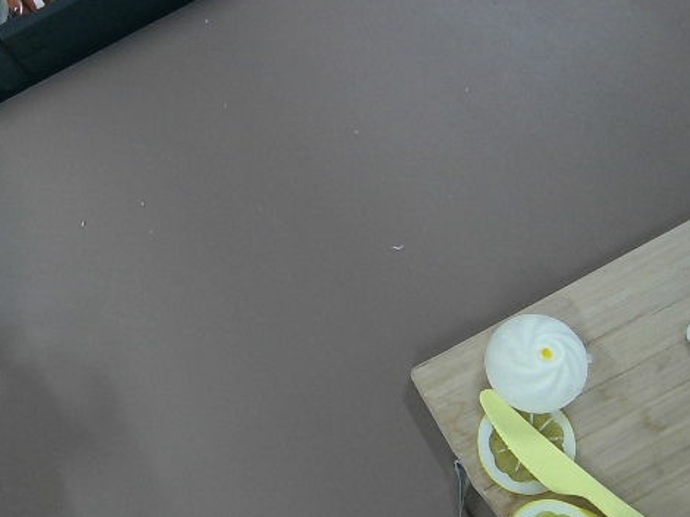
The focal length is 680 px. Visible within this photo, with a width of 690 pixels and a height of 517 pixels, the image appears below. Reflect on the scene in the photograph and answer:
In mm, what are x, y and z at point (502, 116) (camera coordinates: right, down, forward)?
(114, -102, 509)

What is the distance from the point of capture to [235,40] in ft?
1.777

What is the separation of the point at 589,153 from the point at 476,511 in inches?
10.16

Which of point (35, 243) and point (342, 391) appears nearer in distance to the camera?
point (342, 391)

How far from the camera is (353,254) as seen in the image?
482 millimetres

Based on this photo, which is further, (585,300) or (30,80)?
(30,80)

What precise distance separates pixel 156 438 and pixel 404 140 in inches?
10.80

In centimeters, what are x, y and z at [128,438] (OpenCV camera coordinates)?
(-14.6, 12.2, 44.9)

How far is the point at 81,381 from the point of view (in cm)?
46.3

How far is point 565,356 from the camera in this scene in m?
0.399

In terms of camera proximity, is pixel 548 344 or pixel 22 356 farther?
pixel 22 356

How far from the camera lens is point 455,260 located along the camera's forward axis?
0.476 meters

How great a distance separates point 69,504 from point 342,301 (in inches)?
8.98

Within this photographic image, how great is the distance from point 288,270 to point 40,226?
0.193 m

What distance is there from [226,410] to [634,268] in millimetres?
283

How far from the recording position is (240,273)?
0.482 meters

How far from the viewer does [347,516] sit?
42.7cm

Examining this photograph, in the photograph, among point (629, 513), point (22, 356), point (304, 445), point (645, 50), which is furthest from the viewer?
point (645, 50)

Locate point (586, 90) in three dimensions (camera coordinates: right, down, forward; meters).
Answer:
(0.173, -0.121, 0.512)

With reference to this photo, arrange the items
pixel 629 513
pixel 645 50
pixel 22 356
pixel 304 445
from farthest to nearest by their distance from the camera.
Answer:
pixel 645 50
pixel 22 356
pixel 304 445
pixel 629 513

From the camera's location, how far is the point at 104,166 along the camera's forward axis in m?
0.514

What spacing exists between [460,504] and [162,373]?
21.4 centimetres

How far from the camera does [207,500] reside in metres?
0.434
